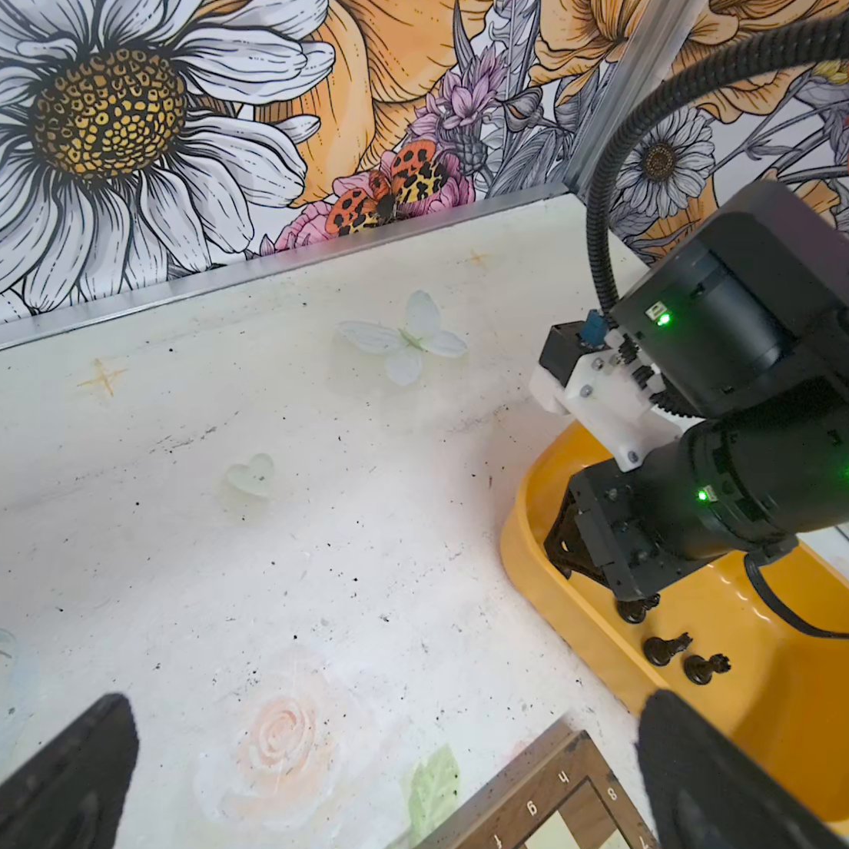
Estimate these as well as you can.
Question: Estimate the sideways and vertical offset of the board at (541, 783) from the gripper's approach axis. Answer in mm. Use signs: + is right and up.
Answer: 88, -214

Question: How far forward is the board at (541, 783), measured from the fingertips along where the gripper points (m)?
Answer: 0.118

